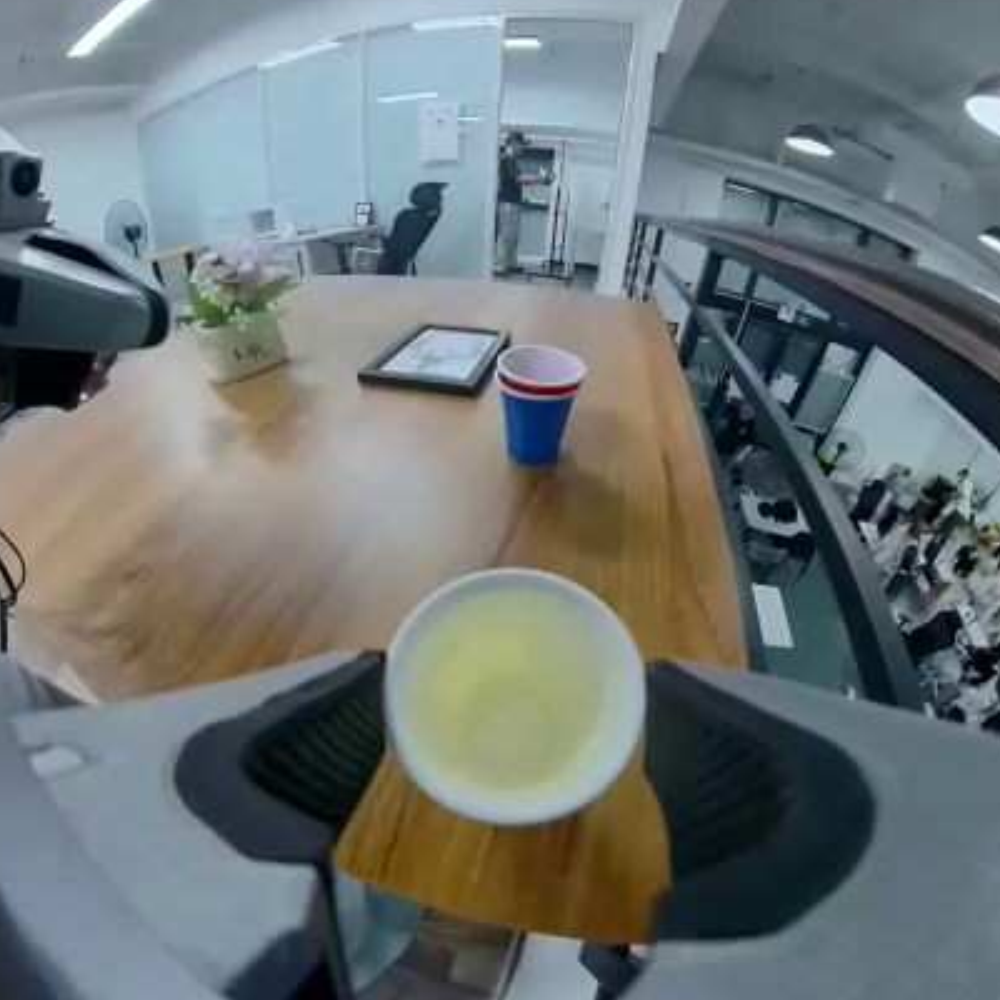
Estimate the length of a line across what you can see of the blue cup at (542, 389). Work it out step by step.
Physical size ~ 11.0 cm
Opposite edges: (542, 346), (542, 466)
Size in pixels = 466 - 346 = 120 px
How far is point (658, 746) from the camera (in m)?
0.08
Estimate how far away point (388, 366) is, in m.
0.48
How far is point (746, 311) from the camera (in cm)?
488.5
